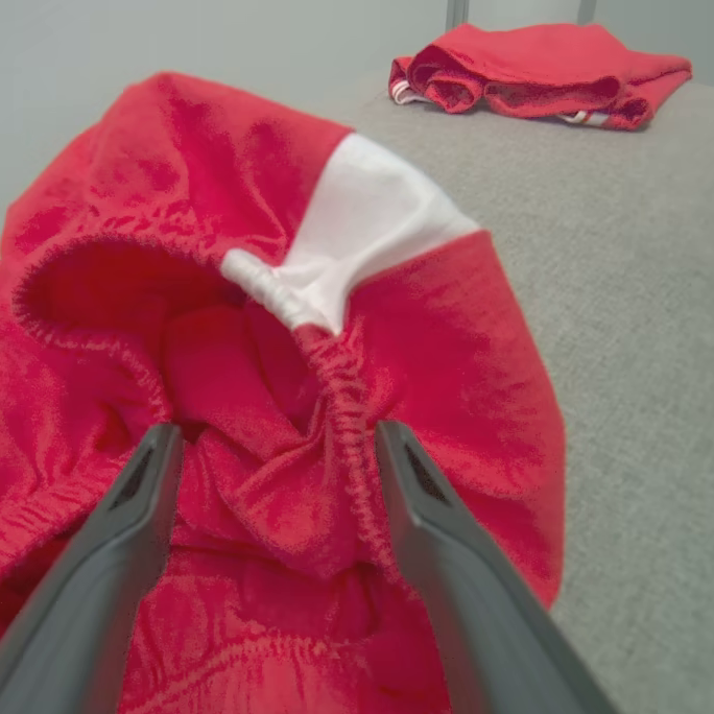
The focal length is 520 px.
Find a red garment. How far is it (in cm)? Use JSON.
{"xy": [556, 69], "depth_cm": 33.5}
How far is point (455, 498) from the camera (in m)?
0.08
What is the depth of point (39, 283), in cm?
11.9
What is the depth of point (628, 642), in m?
0.12
